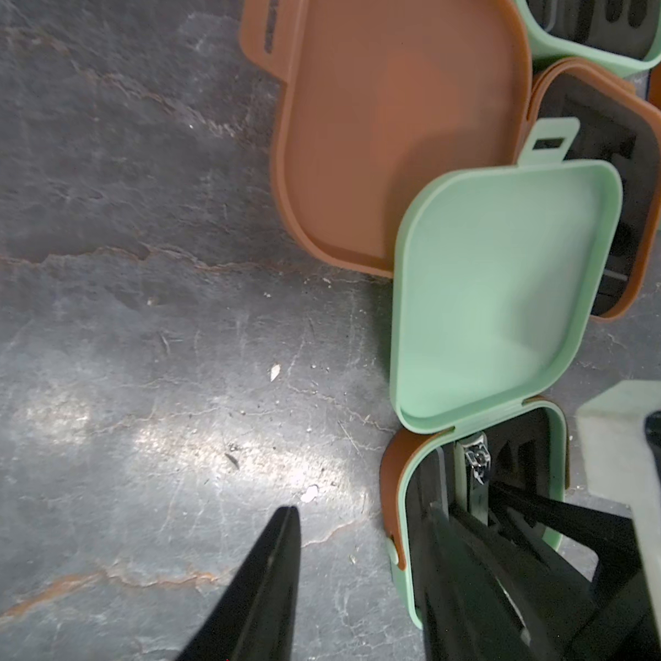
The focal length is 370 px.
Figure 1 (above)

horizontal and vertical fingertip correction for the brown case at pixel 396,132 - right by 1.4 centimeters, up by 8.5 centimeters
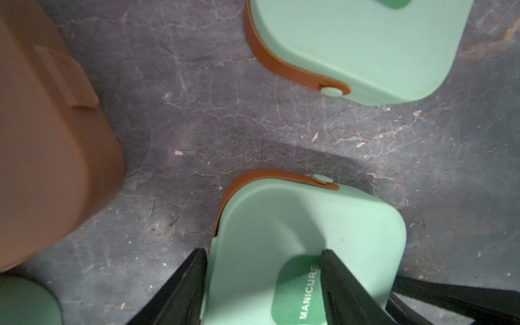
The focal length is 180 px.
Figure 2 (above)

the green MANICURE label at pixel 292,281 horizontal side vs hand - right
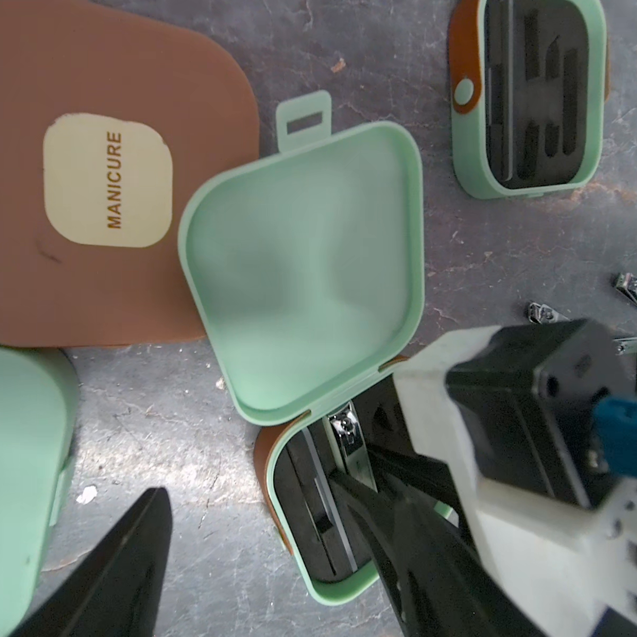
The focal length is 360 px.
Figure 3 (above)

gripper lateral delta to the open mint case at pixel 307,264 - right by 1.3 centimeters
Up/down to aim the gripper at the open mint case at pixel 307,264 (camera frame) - up
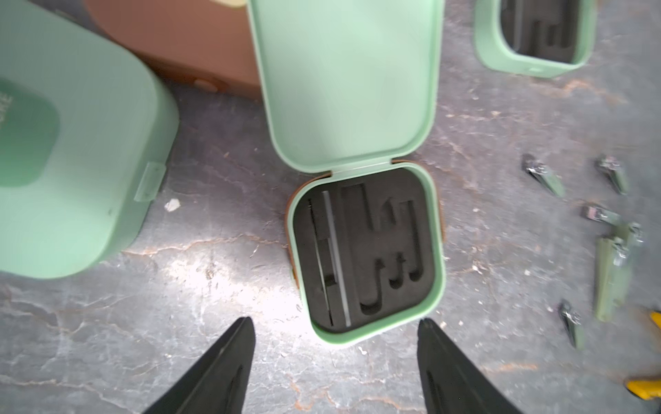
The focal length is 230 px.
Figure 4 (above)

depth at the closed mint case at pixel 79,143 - 10.4 centimeters
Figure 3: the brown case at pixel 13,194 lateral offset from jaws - left by 8.4 centimeters
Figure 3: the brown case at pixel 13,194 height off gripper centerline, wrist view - up by 6.8 centimeters
